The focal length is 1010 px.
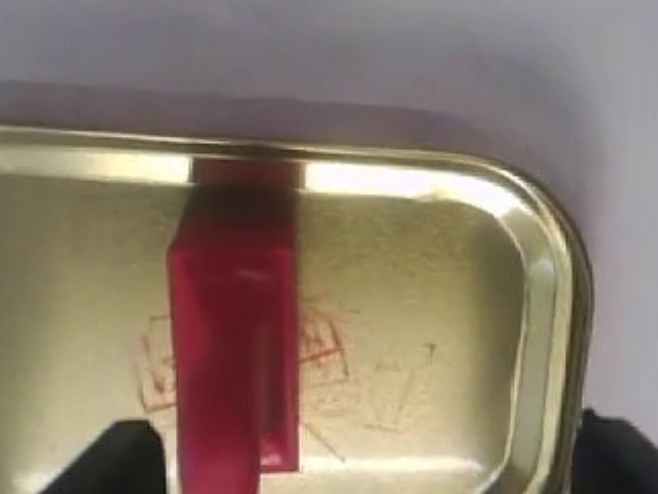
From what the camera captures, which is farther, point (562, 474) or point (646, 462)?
point (562, 474)

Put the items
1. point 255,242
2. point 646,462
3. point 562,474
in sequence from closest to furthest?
point 646,462
point 255,242
point 562,474

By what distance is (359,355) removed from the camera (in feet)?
0.631

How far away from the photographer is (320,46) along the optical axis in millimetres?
179

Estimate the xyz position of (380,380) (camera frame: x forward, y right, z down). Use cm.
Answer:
(19.3, 1.0, 2.6)

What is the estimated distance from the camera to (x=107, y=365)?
19.2 centimetres

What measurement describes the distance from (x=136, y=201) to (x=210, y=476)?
0.188 ft

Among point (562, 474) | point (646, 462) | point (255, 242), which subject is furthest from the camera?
point (562, 474)

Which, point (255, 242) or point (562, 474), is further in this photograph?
point (562, 474)

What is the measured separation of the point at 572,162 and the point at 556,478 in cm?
6.1

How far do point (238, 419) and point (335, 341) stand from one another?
42 millimetres

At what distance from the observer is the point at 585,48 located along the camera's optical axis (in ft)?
0.589

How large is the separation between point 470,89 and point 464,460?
0.072 metres

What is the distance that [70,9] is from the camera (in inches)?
6.96

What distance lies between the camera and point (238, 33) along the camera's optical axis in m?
0.178

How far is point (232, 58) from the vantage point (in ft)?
0.588

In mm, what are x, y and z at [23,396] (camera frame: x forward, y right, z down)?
(193, -57, 28)

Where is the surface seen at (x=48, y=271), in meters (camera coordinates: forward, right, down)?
(0.187, -0.051, 0.004)

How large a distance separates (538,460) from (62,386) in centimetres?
9.2

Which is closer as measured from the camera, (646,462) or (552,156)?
(646,462)

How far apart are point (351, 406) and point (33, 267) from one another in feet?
0.212

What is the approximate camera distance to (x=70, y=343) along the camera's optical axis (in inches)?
7.50

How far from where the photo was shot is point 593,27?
17.9cm
